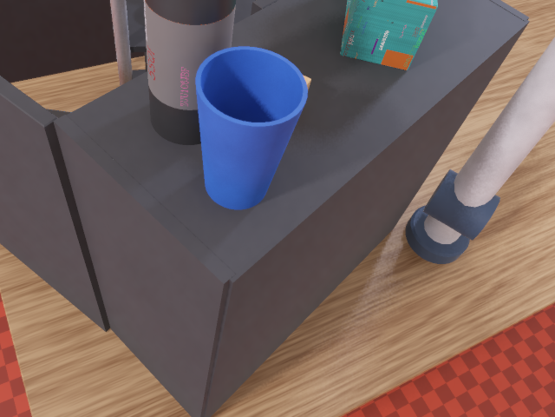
Query: Say whether the cup at <251, 98> is located less than 9 inches from the camera that shot this. Return a boolean.
Result: False
Query: Is pixel <327, 51> less than 10 inches away from where the picture was taken? Return a boolean.
Result: False
Query: Check which of pixel <57, 277> and pixel <208, 250> is farther from the camera. Use a full sentence.
Result: Between pixel <57, 277> and pixel <208, 250>, the greater distance from the camera belongs to pixel <57, 277>.
Query: distance from pixel <181, 39> to pixel <57, 277>? Use a full sentence.
Result: The 3D distance between pixel <181, 39> and pixel <57, 277> comes to 20.1 inches.
Query: is the camera less than 23 inches away from pixel <181, 39>
Return a boolean.
Result: True
Query: Can you estimate how far the cup at <251, 98> is from pixel <208, 250>? Use a full sentence.
Result: Measured point to point, pixel <208, 250> and the cup at <251, 98> are 4.4 inches apart.
